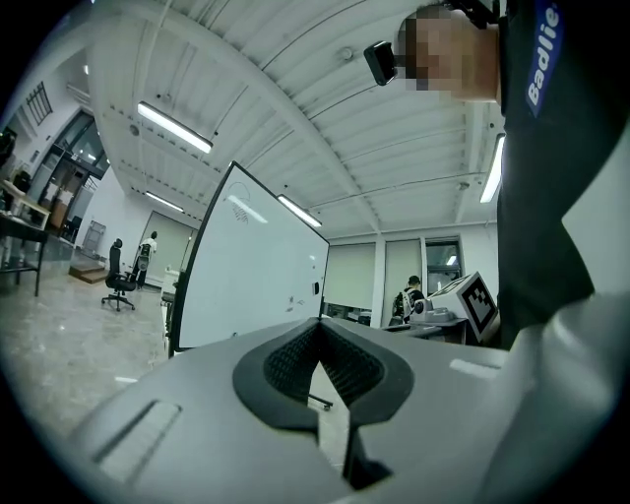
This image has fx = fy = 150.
In the real scene, the point at (421, 130) and the point at (292, 117) are separated by one hundred thirty-eight centimetres, point to point.
In the real scene, the point at (440, 324) and the point at (370, 249) are separated by three hundred sixty-nine centimetres, point to point.
In the real scene, the point at (223, 127) and the point at (324, 202) are separated by two hundred nine centimetres, point to point.
Of the pair the point at (370, 249) and the point at (375, 157), the one farther out is the point at (370, 249).
The distance between the lens and the point at (421, 130) is one hundred seventeen centimetres.
The camera sees the point at (223, 127) at a depth of one hundred forty-one centimetres.
